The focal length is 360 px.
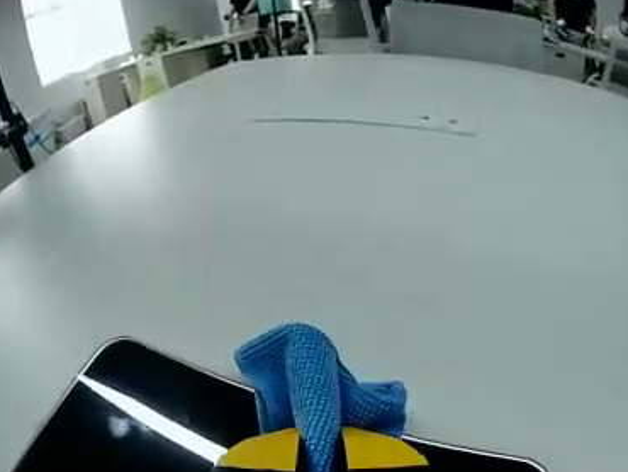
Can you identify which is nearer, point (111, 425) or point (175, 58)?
point (111, 425)

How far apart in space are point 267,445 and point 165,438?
0.067m

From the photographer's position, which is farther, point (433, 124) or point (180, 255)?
point (433, 124)

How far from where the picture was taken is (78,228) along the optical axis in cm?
29.3

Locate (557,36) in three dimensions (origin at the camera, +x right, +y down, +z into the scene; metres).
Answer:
(1.894, -1.614, 2.000)

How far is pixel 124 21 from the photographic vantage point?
3.873 meters

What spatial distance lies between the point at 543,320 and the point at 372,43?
1995mm

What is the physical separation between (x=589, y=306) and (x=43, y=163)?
818 mm

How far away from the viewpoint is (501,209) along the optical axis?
0.780 feet

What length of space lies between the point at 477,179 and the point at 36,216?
1.581 ft

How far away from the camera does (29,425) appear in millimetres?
126

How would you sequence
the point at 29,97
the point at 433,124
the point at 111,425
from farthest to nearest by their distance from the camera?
the point at 29,97, the point at 433,124, the point at 111,425

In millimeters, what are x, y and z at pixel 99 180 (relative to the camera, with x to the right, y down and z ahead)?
(-267, -75, 389)

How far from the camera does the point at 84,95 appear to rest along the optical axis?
12.132ft

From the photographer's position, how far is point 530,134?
1.184ft

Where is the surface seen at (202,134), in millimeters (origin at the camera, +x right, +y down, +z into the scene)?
(-147, -138, 454)

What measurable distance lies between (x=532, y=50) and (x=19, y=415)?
116.0cm

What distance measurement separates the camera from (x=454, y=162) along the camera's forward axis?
30.6 cm

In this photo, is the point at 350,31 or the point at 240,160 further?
the point at 350,31

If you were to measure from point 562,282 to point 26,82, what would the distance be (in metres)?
5.003

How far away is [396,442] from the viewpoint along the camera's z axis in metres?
0.088

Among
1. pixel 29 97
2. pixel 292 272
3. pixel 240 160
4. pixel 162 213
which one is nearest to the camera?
pixel 292 272

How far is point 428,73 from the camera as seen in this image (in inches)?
25.23
